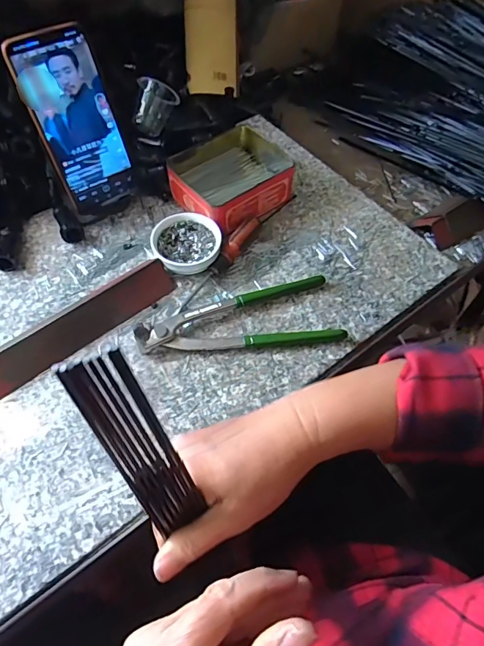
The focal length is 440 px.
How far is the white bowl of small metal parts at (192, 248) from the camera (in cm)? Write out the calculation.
Edge pixels: (150, 244), (221, 244)
True size parallel to the image plane ≈ 7.7 cm
Size in the image = 221 - 150 = 71 px
Distance = focal length × true size / size in the image = 440 × 7.7 / 71 = 47.7 cm
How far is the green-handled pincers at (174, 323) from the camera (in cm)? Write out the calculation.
Edge pixels: (133, 330), (325, 283)
True size parallel to the image plane ≈ 19.3 cm
Size in the image = √((325 - 133)² + (330 - 283)²) = 198 px
Distance = focal length × true size / size in the image = 440 × 19.3 / 198 = 42.9 cm
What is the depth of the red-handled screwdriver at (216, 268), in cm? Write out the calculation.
Edge pixels: (250, 219), (184, 311)
True size parallel to the image plane ≈ 11.8 cm
Size in the image = √((250 - 184)² + (311 - 219)²) = 113 px
Distance = focal length × true size / size in the image = 440 × 11.8 / 113 = 45.9 cm
